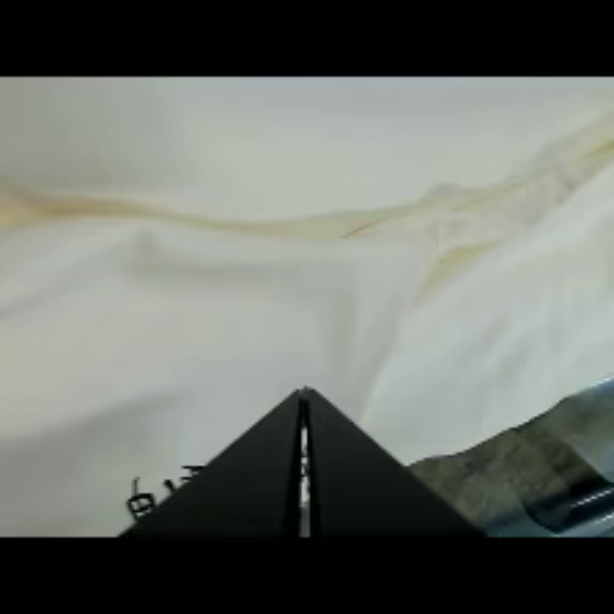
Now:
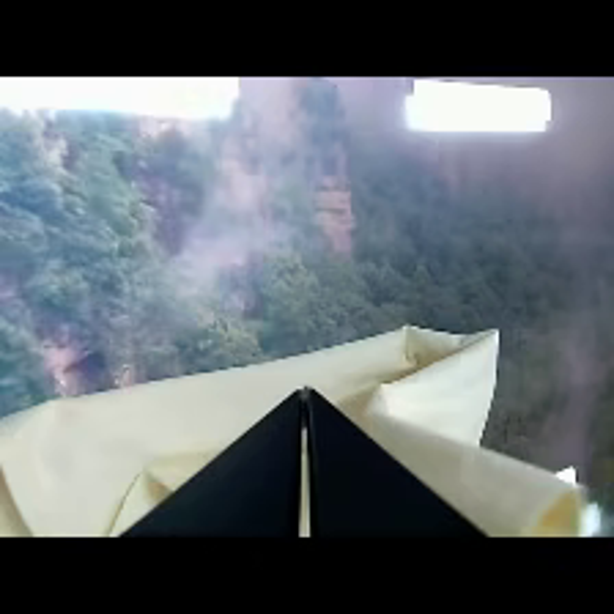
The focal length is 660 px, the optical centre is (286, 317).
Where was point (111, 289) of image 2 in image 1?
out of view
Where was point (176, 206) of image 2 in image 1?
out of view
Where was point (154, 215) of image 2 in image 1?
out of view
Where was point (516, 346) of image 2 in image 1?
out of view
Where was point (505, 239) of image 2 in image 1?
out of view
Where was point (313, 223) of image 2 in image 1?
out of view
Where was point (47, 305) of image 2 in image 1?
out of view
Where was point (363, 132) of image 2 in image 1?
out of view
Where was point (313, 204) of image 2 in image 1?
out of view
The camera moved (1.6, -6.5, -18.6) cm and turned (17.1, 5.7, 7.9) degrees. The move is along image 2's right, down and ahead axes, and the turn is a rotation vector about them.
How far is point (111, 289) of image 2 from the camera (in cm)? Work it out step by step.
In image 1: out of view, so can't triangulate
Estimated depth ~ 38.2 cm
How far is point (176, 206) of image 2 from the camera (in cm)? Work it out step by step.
In image 1: out of view, so can't triangulate
Estimated depth ~ 40.3 cm
